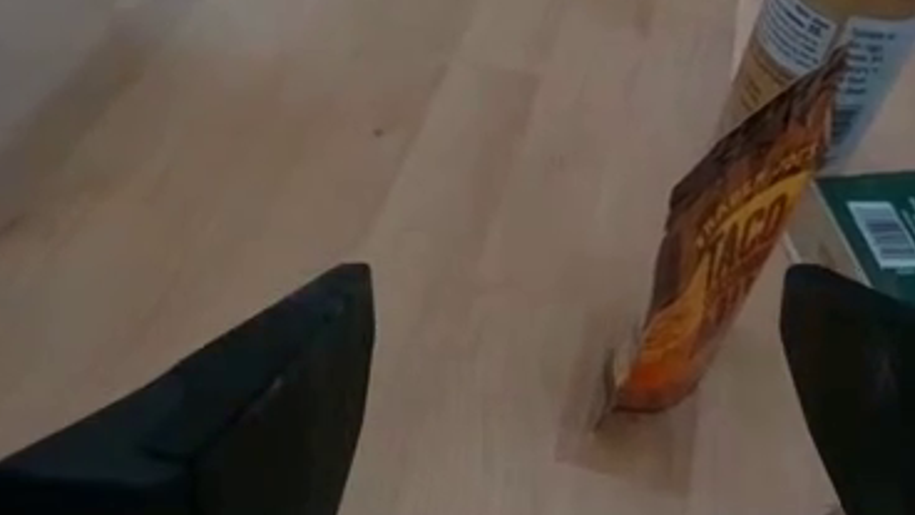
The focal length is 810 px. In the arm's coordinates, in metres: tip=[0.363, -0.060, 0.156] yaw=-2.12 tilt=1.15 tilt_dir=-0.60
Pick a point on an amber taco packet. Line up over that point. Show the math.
Amber taco packet: at (727, 250)
Going straight down, the gripper lands: below the image
Error right in the image ≈ 0.056 m
Error up in the image ≈ 0.073 m
Image right, in the arm's axes = (cos(yaw), sin(yaw)) = (cos(-2.12), sin(-2.12)) = (-0.522, -0.853)
Image up, in the arm's axes = (-sin(yaw), cos(yaw)) = (0.853, -0.522)
Move = error right * image right + error up * image up = 0.056 * (-0.522, -0.853) + 0.073 * (0.853, -0.522) = (0.033, -0.086) m
Goal = tip + move = (0.363, -0.060) + (0.033, -0.086) = (0.396, -0.146) m
Distance to move = sqrt(0.033^2 + (-0.086)^2) = 0.092 m
Lined up before moving (within 0.02 m)? 0.092 >= 0.02, so no
